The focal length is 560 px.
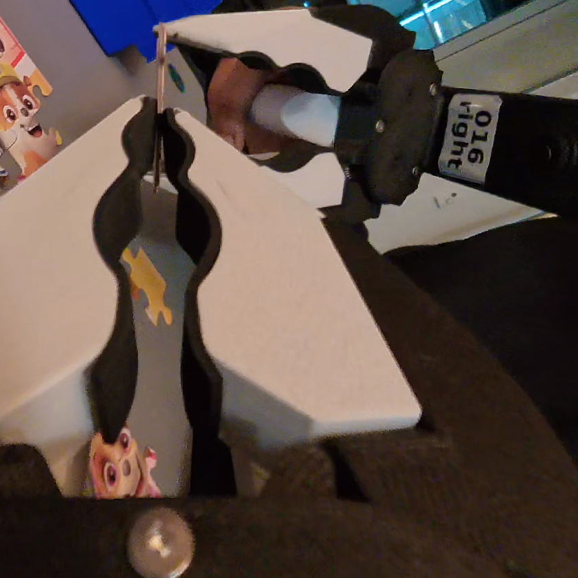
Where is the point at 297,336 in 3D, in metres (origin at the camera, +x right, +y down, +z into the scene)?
(0.000, 0.005, 0.079)

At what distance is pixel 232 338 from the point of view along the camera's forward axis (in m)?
0.08

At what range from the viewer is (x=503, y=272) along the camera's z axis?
37.3 cm

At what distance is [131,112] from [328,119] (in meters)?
0.16

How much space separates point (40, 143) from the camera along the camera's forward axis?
26.0 centimetres

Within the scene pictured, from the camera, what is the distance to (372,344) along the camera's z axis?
0.08 meters

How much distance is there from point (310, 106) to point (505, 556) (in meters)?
0.22

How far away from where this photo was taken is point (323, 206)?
0.811ft

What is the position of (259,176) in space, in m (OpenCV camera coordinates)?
(-0.006, -0.022, 0.105)

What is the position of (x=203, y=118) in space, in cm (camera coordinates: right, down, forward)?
(-9.3, -19.1, 58.6)

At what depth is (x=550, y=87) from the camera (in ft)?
10.17

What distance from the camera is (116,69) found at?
0.39 metres

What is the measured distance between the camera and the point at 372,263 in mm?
92

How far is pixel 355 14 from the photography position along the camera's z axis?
21.8 centimetres
